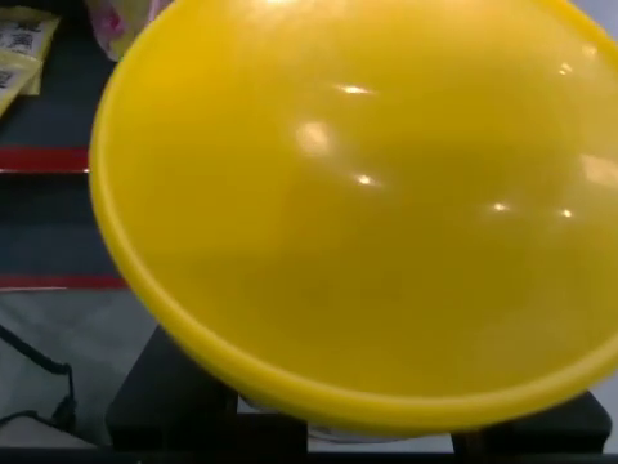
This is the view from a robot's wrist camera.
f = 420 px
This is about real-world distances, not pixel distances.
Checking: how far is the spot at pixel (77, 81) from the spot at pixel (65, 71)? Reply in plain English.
I get 3.2 centimetres.
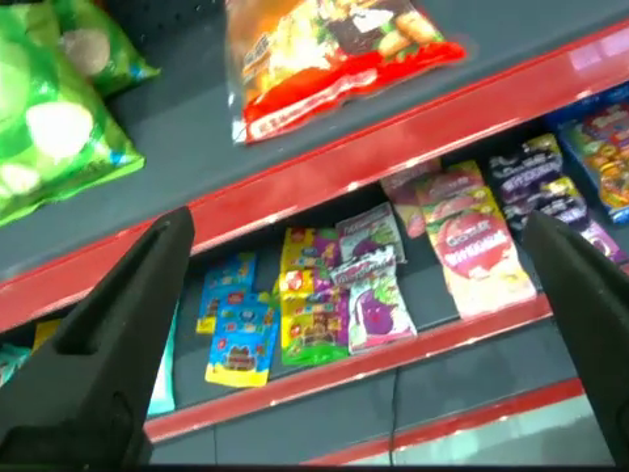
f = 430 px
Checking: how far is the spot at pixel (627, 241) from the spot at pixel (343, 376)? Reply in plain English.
I get 45.2 centimetres.
